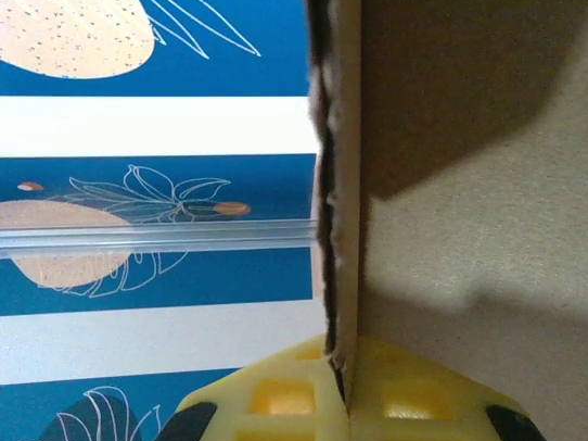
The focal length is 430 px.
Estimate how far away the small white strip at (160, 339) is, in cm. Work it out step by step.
Physical span ≈ 10.4 cm
Opposite edges: (159, 309), (163, 372)
Apparent span = √((163 - 159)² + (372 - 309)²) = 63 px
Distance from the camera = focal length × physical span / apparent span = 430 × 10.4 / 63 = 71.0 cm
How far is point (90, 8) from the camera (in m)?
0.322
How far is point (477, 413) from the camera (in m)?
0.061
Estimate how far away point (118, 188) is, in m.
0.617
